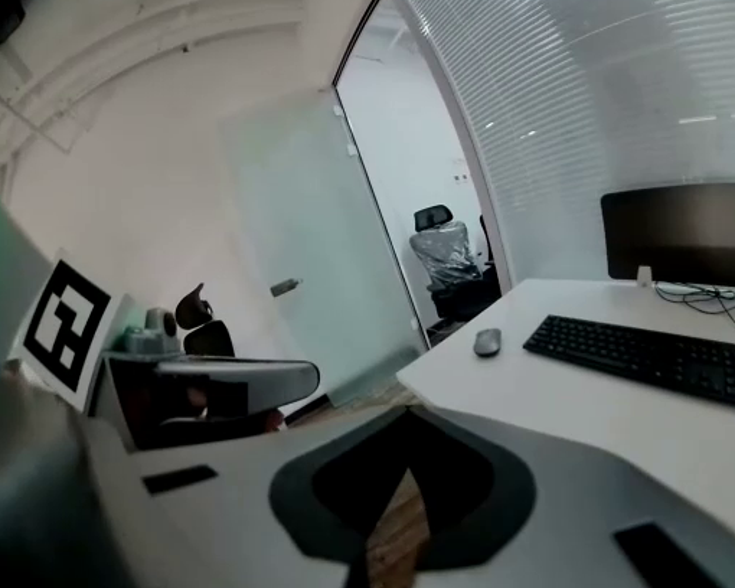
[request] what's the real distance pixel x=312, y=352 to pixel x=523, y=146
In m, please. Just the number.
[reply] 1.66
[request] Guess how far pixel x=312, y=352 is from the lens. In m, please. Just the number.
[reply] 1.57
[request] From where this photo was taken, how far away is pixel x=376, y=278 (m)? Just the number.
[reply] 1.61
